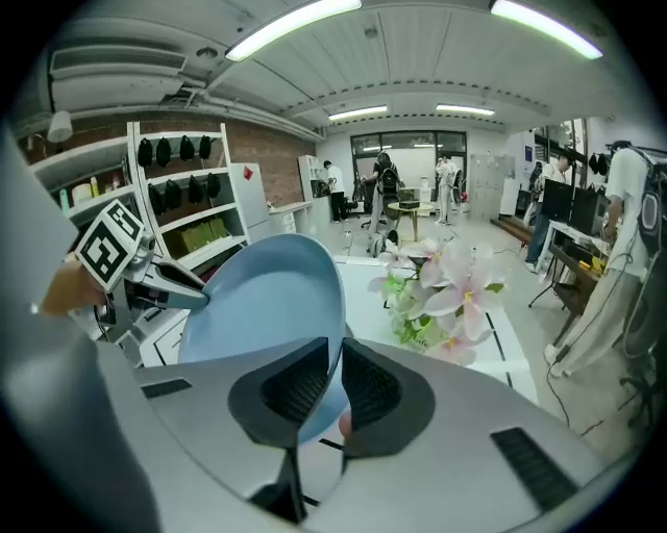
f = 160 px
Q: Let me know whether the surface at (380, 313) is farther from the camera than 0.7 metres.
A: No.
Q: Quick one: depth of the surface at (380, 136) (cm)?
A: 405.3 centimetres.
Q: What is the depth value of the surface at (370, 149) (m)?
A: 4.358 metres.
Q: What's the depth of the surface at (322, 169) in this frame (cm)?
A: 462.2 centimetres.
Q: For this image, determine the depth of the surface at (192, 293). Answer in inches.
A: 6.5 inches.
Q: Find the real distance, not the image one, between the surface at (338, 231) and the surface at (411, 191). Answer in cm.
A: 292.5 centimetres.
